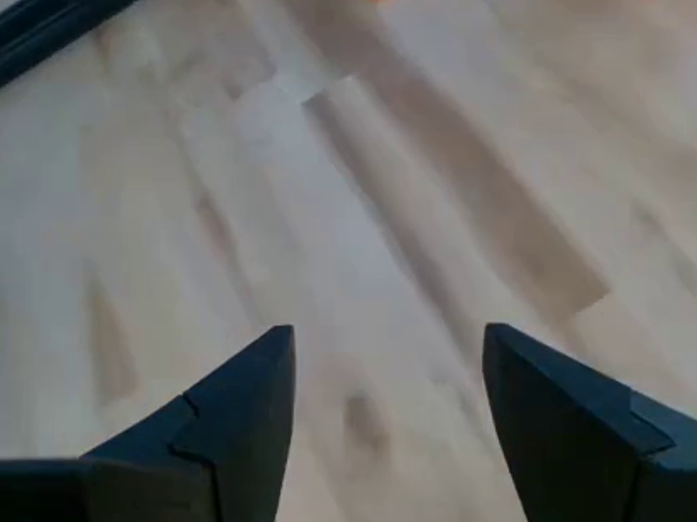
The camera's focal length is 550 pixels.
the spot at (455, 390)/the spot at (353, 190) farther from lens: The spot at (353, 190).
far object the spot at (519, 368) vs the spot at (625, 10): The spot at (625, 10).
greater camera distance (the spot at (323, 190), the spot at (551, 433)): The spot at (323, 190).
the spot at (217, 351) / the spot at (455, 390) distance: 15 cm.
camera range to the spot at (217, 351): 34 cm.
